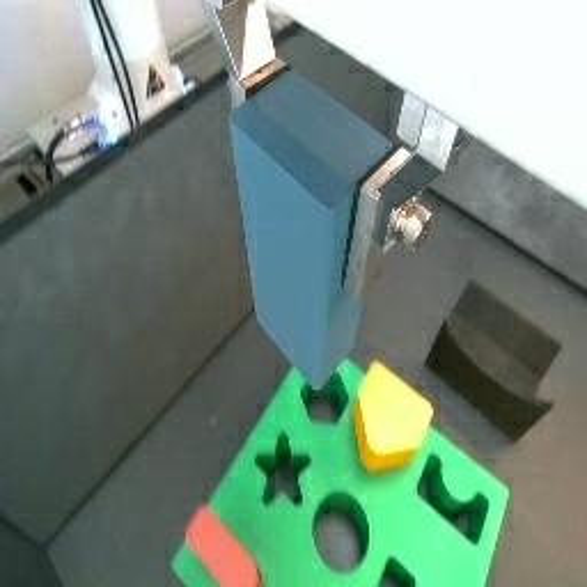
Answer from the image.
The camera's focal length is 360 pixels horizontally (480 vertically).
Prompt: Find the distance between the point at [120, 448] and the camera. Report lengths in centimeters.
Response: Maybe 40.9 centimeters.

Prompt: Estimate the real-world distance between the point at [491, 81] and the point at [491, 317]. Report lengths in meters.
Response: It comes to 0.468 meters.

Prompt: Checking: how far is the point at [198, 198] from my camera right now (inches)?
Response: Depth: 17.8 inches.

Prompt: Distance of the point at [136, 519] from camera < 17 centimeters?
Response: No

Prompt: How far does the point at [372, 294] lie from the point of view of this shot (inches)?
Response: The camera is 20.3 inches from the point at [372, 294].

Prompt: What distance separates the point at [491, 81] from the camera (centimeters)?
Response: Its depth is about 6.3 centimeters.

